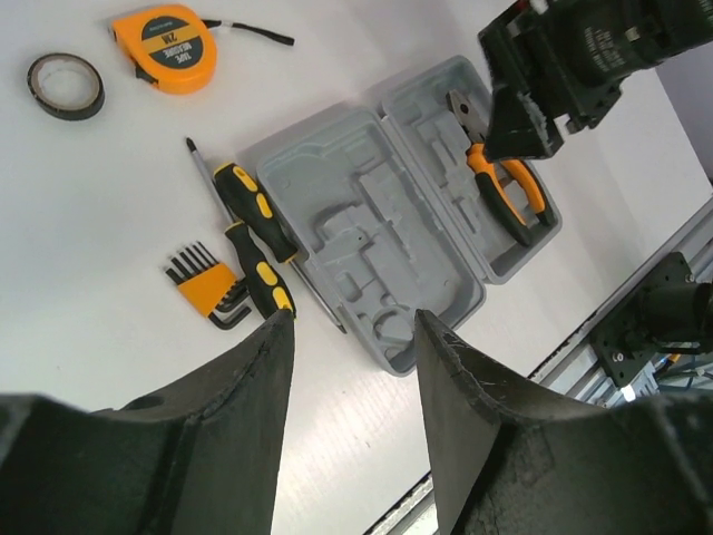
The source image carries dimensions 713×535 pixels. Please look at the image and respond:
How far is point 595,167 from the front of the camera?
50.6 centimetres

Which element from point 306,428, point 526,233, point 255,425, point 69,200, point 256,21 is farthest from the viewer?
point 526,233

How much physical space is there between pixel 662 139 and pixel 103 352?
677mm

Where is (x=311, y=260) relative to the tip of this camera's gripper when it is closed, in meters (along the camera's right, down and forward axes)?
(-0.034, -0.024, 0.174)

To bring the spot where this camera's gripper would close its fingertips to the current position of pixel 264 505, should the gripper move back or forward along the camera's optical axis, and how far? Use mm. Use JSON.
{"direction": "back", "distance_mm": 48}

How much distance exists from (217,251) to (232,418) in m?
0.26

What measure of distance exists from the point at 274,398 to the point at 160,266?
223 mm

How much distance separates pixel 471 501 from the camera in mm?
76

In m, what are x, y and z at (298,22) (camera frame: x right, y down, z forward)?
(-0.053, -0.212, 0.371)

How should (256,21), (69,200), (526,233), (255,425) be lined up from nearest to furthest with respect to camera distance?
(255,425) < (69,200) < (256,21) < (526,233)

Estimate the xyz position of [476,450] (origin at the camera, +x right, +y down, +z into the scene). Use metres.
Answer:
(0.019, 0.030, 0.072)

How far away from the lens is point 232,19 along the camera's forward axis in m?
0.35

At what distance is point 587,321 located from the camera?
464mm

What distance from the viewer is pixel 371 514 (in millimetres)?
337

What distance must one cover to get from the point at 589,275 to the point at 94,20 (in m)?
0.51

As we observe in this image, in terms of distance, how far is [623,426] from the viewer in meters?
0.04

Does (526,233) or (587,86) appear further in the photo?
(526,233)

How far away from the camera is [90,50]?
301 mm

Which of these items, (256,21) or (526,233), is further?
(526,233)

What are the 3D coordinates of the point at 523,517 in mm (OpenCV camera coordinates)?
(23, 35, 60)

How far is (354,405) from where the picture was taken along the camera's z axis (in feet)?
1.13

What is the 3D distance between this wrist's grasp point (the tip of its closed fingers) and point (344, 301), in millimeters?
182

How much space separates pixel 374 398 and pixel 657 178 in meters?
0.48

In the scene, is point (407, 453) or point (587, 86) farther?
point (407, 453)

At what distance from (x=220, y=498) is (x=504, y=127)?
13.06 inches

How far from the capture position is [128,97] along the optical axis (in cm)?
30.7

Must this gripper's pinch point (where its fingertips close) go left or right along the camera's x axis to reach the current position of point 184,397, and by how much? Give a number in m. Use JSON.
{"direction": "left", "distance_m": 0.029}
